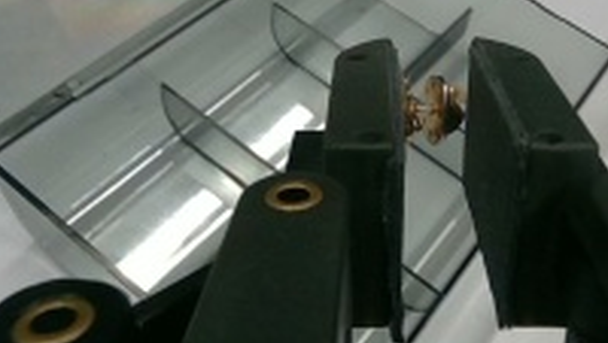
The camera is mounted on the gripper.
| point <247, 86> z distance from camera (cm) | 27 |
| point <56, 47> z distance from camera (cm) | 27 |
| point <454, 144> z distance from camera (cm) | 26 |
| point <156, 31> z distance from camera (cm) | 22 |
| point <232, 308> z distance from camera (cm) | 6 |
| point <545, 244> z distance from camera (cm) | 8 |
